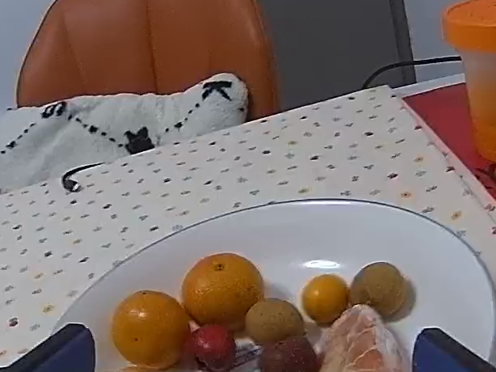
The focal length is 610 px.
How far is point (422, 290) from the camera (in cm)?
27.1
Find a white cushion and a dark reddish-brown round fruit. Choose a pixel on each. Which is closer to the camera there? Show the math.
White cushion: pixel (113, 129), depth ≈ 90.1 cm
Dark reddish-brown round fruit: pixel (287, 361), depth ≈ 24.9 cm
Compare the depths: 24.9 < 90.1
Answer: dark reddish-brown round fruit
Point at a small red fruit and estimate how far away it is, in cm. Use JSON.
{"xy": [209, 346], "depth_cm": 26.8}
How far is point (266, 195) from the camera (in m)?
0.44
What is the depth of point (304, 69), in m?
1.80
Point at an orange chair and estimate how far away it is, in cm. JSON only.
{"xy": [152, 28], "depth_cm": 98.8}
